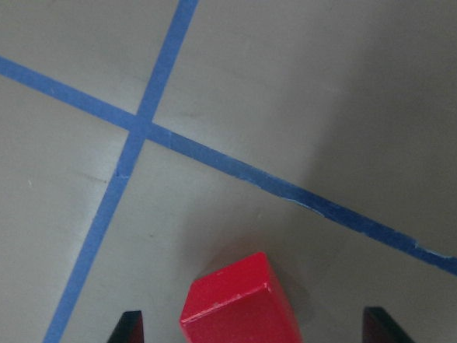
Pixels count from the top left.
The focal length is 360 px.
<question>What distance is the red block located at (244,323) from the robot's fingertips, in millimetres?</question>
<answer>15 mm, roughly.</answer>
